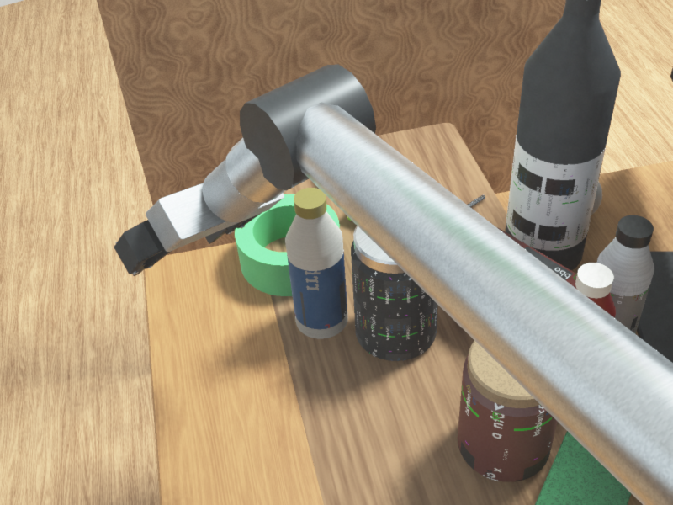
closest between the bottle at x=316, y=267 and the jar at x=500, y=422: jar
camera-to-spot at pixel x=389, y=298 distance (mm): 770
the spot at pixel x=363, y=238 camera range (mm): 766
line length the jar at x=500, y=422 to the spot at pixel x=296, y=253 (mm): 247
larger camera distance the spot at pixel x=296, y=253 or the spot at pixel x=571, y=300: spot at pixel x=296, y=253
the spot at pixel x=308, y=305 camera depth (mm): 833
